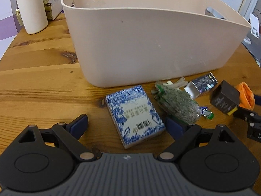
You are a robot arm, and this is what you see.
width of the blue-and-white box at pixel [134, 114] in cm?
4.8 centimetres.
Please tell me the depth of the round wooden table at pixel [36, 83] as seen from the camera. Give it in cm.
18.4 centimetres.
